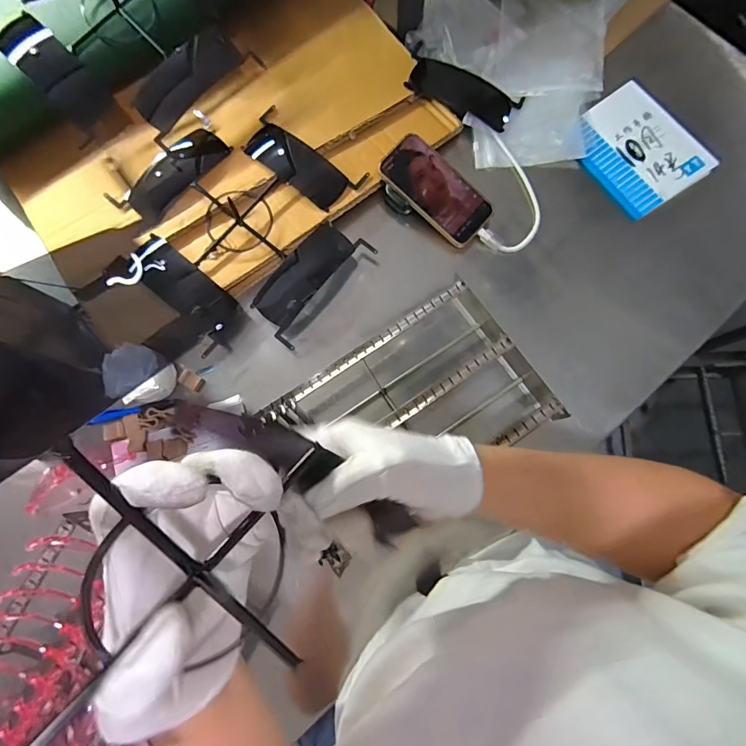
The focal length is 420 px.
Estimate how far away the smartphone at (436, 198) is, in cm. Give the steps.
Edges: (391, 150), (478, 232)
Physical size across the view ≈ 16.0 cm
Size in the image = √((478 − 391)² + (232 − 150)²) = 120 px
Depth = focal length × physical size / size in the image = 420 × 16.0 / 120 = 56.0 cm
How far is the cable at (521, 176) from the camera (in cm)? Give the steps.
Edges: (498, 132), (485, 246)
Physical size across the view ≈ 16.0 cm
Size in the image = √((498 − 485)² + (246 − 132)²) = 115 px
Depth = focal length × physical size / size in the image = 420 × 16.0 / 115 = 58.4 cm
